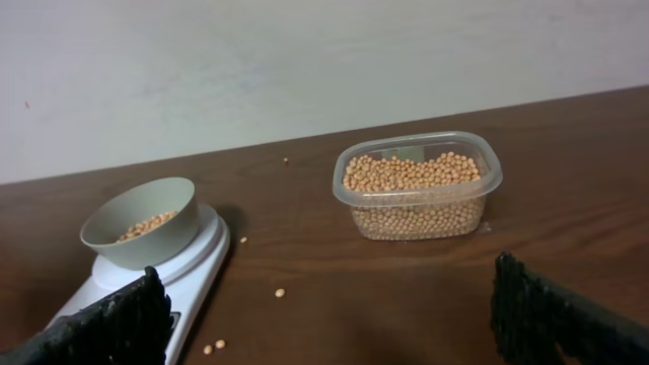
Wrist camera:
Operator: In this image, how far are the gripper's fingertips from the scale at x=188, y=272 in centimetres?
Robot: Roughly 28.2cm.
Operator: The smooth pale bowl at x=163, y=196, left or right of the fingertips, and how much in centimetres?
Robot: 19.3cm to the left.
Operator: How far ahead along the tool axis is the smooth pale bowl at x=163, y=196 from the TCP in centimetres?
Robot: Roughly 28.0cm.
